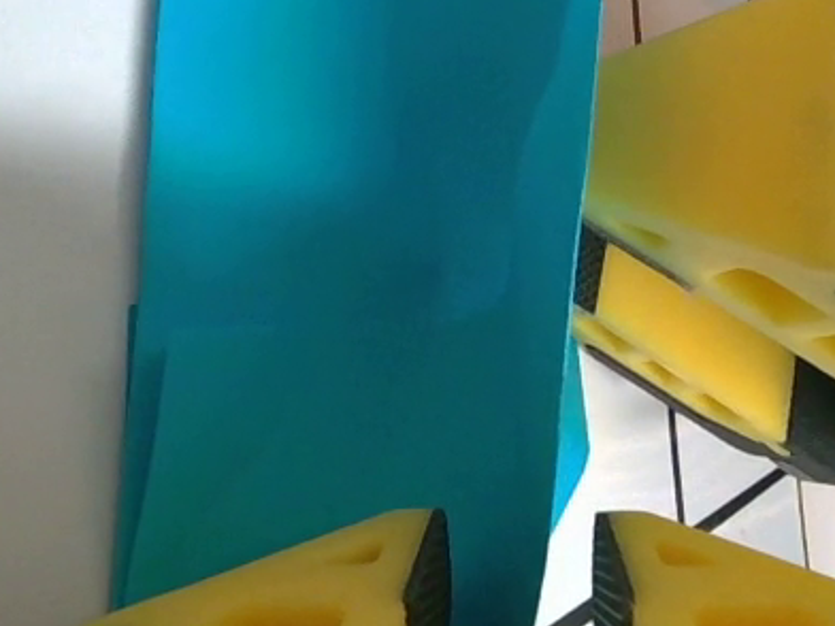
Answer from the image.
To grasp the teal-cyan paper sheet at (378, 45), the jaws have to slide left.
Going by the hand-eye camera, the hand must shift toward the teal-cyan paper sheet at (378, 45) up.
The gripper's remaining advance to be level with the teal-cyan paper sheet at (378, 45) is 49 mm.
